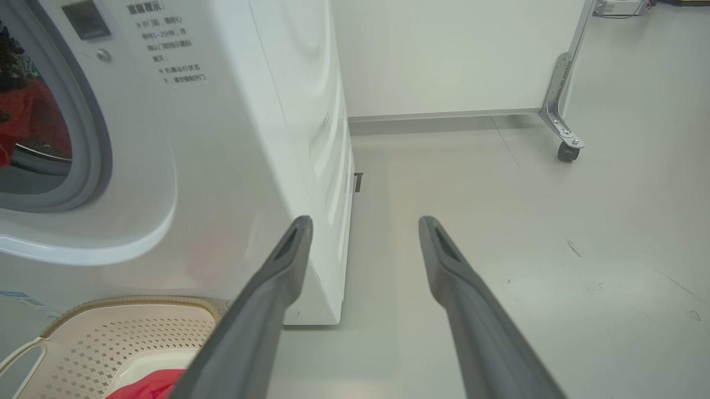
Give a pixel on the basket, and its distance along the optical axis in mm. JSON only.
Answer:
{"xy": [127, 327], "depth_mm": 429}

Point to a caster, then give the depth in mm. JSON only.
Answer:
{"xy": [566, 150], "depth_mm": 707}

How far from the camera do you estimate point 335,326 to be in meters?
0.48

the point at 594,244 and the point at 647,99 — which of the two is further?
the point at 647,99

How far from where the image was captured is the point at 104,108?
215 millimetres

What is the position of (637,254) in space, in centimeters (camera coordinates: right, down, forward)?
(55.9, 7.1, 50.8)

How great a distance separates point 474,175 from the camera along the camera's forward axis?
0.74 meters

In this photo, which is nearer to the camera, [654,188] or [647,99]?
[654,188]

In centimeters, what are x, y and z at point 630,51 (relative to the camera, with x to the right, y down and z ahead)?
(140.0, -84.8, 128.1)

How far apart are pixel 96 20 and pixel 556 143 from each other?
1.00m

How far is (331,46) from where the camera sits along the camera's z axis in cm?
52.6

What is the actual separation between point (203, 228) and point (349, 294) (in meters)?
0.32

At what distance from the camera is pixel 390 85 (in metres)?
0.78

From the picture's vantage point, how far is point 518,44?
68.1cm

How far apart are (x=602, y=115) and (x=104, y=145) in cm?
127.1

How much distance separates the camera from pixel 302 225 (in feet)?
0.34

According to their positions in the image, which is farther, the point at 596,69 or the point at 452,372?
the point at 596,69

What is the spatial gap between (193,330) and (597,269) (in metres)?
0.73

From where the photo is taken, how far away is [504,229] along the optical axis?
0.59 metres
